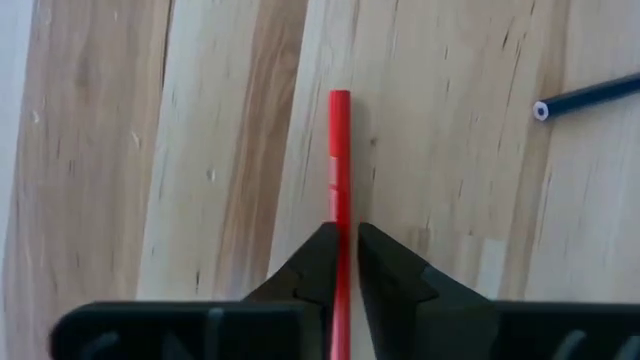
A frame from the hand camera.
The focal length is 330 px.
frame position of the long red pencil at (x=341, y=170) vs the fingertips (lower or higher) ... higher
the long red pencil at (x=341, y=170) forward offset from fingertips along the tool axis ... 0.6 centimetres
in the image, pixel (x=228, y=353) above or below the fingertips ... below
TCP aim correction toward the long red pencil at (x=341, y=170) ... 0.4 centimetres left, 2.3 centimetres up
